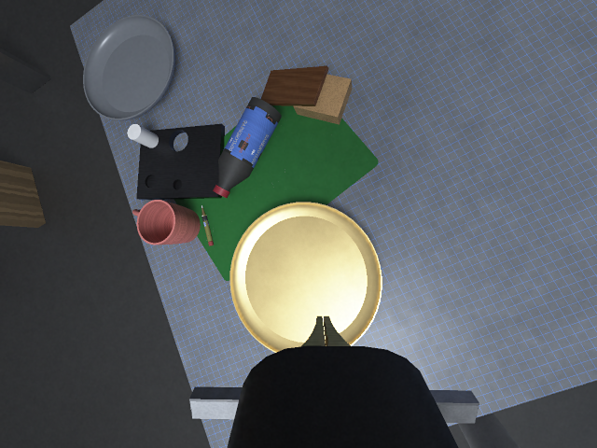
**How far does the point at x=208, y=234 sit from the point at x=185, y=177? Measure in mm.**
131

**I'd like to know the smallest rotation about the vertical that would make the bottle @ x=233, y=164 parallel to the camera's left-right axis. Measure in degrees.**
60

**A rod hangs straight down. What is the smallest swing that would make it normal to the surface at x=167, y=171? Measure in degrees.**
0

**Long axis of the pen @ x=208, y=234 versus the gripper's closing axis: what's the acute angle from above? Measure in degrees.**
73

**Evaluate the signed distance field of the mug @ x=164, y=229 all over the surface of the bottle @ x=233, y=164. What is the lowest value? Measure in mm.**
67

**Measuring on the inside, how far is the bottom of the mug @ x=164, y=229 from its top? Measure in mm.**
81

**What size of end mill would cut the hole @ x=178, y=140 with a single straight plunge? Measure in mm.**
47

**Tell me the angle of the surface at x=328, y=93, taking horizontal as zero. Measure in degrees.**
0

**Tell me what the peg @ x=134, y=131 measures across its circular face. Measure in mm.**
32

